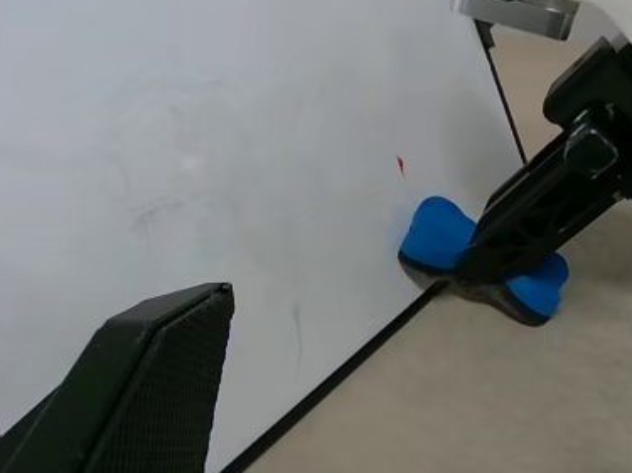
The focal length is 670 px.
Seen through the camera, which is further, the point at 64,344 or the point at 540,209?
the point at 540,209

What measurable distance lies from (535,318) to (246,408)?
110 millimetres

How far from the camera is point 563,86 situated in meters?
0.218

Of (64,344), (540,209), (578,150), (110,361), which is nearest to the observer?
(110,361)

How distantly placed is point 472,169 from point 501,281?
0.215 feet

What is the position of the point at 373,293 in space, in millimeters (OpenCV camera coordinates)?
(21, 21, 240)

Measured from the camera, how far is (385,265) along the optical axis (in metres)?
0.246

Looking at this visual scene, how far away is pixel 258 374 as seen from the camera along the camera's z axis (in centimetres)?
20.2

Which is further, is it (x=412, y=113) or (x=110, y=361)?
(x=412, y=113)

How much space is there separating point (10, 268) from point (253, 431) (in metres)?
0.081

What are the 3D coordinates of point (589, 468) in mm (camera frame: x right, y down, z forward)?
(77, 66, 179)

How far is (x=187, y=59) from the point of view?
0.201 meters

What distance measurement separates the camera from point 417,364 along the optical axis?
229 millimetres

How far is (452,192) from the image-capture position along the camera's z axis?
279 mm

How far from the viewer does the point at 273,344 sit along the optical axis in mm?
208

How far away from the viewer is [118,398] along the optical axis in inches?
2.69

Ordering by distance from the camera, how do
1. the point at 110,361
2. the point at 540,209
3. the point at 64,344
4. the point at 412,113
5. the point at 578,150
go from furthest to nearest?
the point at 412,113, the point at 540,209, the point at 578,150, the point at 64,344, the point at 110,361

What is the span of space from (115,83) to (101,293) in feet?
0.186

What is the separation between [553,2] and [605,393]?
12.7cm

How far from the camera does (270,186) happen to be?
216 millimetres

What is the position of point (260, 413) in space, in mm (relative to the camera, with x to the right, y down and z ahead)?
(-16, 53, 200)

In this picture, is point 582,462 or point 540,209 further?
point 540,209

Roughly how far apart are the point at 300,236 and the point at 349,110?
0.055m
